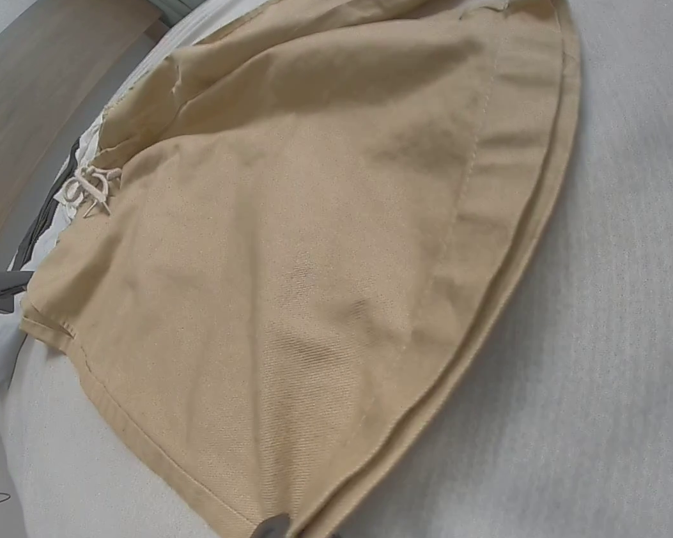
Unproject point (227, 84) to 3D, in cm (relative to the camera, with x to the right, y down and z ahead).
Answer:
(-6.6, -12.3, 20.0)

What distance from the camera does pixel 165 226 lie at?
0.605ft

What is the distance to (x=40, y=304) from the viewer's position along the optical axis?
0.659 ft

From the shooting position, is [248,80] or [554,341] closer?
[554,341]

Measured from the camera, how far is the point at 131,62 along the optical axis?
3.409ft

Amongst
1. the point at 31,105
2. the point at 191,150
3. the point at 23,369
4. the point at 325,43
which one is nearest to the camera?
the point at 325,43

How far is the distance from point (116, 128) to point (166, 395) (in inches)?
12.72

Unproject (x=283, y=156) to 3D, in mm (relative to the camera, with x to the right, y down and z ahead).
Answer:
(-24, -55, 158)

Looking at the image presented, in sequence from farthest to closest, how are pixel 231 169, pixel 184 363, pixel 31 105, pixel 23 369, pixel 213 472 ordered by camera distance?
pixel 31 105
pixel 23 369
pixel 231 169
pixel 184 363
pixel 213 472

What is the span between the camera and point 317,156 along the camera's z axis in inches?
5.64

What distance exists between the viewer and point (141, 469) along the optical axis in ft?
0.341

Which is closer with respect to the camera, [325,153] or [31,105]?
[325,153]

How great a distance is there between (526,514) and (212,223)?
16.9 cm

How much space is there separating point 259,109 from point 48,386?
27.7cm

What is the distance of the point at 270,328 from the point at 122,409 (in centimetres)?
9.3

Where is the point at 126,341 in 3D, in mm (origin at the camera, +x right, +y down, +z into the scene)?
(-114, 35, 155)

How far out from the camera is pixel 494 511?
0.170 ft

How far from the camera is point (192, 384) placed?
11.6 centimetres

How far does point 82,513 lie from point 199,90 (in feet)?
0.940

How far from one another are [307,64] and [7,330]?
20.75 inches

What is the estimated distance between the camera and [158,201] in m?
0.204

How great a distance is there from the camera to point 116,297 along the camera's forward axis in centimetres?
18.5

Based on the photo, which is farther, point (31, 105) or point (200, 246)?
point (31, 105)
